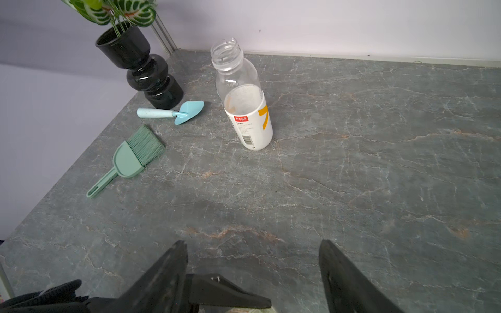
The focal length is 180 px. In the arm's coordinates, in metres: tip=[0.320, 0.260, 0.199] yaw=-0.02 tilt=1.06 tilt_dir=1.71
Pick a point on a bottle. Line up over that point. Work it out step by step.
Bottle: pixel (239, 89)
Going straight down, the gripper lands at: (287, 266)
Gap right in the picture ≈ -0.033 m
Gap up in the picture ≈ 0.189 m
Picture right, in the arm's axes = (cos(yaw), sin(yaw)) = (cos(-0.02), sin(-0.02)) = (1.000, -0.020)
Picture up, in the arm's axes = (-sin(yaw), cos(yaw)) = (0.020, 1.000)
Move = gap right × picture right + gap up × picture up = -0.033 × (1.000, -0.020) + 0.189 × (0.020, 1.000) = (-0.029, 0.190) m
Target = tip + move = (0.320, 0.260) + (-0.029, 0.190) = (0.291, 0.450) m
Length of the move = √((-0.029)² + 0.190²) = 0.192 m
Lined up before moving (within 0.02 m)? 0.192 ≥ 0.02, so no
